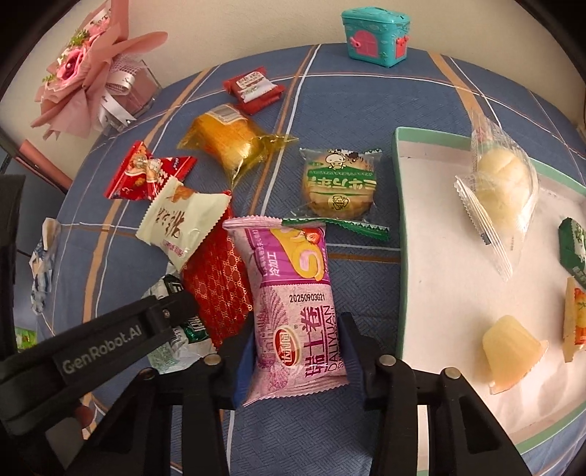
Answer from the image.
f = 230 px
Does the purple Swiss-roll packet near (293, 304) sit beyond the 5.6 centimetres mark from the camera? Reply YES or NO. Answer: YES
How much is the distance from the spot at (125, 221) to the purple Swiss-roll packet near (293, 304), in centimetres? Answer: 23.9
Is the spot at (479, 327) further away from the camera than the spot at (395, 422)? Reply YES or NO. Answer: YES
Depth of the spot at (190, 118) from the viewer, in centimetres? Answer: 24.4
Looking at this photo, what's the depth of the spot at (125, 221), in centimetres? Answer: 21.0
Give me the depth of the spot at (352, 173). Give it in centimetres. Answer: 13.9
distance from camera to the spot at (376, 352), in centimetres? Answer: 8.2
How far does the spot at (197, 366) lie from the point of view of this shot, in centimetres? Answer: 7.0
